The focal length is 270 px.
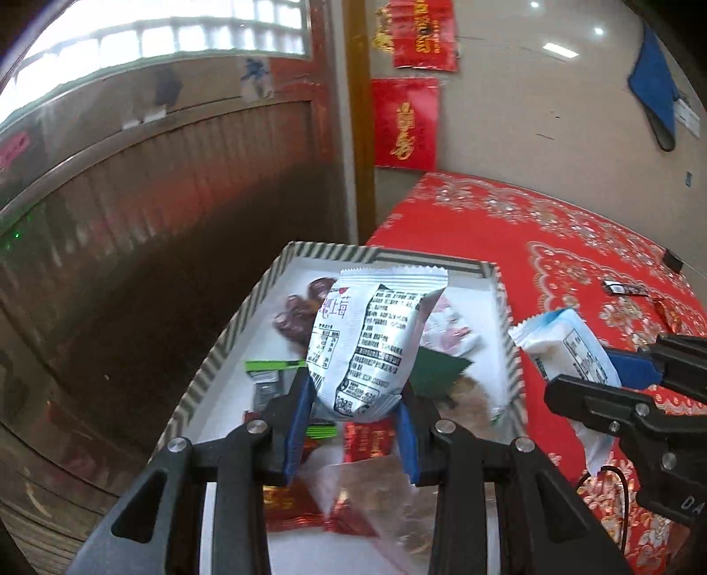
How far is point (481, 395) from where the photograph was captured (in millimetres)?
159

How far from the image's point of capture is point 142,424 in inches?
10.41

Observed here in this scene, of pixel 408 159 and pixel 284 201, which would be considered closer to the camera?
pixel 284 201

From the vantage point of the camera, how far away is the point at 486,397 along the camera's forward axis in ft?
0.514

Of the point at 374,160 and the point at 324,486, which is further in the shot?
the point at 374,160

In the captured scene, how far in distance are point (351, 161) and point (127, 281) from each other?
57.2cm

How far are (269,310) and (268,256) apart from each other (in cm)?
25.0

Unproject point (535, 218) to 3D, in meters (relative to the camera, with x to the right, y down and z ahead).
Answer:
(0.360, -0.166, 0.413)

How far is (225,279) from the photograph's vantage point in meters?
0.388

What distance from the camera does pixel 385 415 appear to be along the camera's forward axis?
9.5 cm

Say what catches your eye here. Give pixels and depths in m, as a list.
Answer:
- striped box (229, 340): 0.203 m
- white snack packet (370, 343): 0.099 m

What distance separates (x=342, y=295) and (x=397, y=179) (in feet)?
2.260

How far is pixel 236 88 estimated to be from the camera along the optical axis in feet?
0.881

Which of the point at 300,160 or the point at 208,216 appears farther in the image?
the point at 300,160

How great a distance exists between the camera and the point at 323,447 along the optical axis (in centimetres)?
15.5

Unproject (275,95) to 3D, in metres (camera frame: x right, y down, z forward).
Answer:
(-0.123, -0.350, 0.342)

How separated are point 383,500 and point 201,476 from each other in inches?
3.62

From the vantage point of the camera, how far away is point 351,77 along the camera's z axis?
18.72 inches
